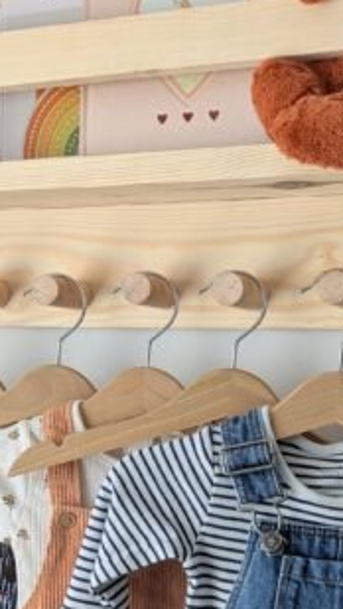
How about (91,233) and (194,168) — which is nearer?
(194,168)

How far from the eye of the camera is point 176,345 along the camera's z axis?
1225 mm

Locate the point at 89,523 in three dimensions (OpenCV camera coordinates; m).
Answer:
(-0.07, 0.18, 1.05)

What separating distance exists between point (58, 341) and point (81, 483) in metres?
0.20

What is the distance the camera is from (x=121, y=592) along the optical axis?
1.04 metres

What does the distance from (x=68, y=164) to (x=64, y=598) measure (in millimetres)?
375

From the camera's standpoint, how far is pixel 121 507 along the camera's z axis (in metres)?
1.03

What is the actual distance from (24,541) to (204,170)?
370 millimetres

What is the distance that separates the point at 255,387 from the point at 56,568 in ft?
0.79

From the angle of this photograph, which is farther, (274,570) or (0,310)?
(0,310)

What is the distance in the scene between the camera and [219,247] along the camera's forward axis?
1174 millimetres

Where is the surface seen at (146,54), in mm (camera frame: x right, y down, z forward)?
(-20, -201, 1056)

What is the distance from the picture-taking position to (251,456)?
3.33 ft

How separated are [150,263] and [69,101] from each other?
17 cm

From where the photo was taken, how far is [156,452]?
1.06 m

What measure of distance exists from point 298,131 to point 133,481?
1.02 feet

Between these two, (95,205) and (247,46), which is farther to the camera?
(95,205)

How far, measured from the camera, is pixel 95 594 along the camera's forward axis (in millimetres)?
1031

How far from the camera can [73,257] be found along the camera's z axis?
124cm

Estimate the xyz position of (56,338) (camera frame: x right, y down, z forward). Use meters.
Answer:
(-0.12, 0.03, 1.29)

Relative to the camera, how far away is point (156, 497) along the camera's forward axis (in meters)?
1.04
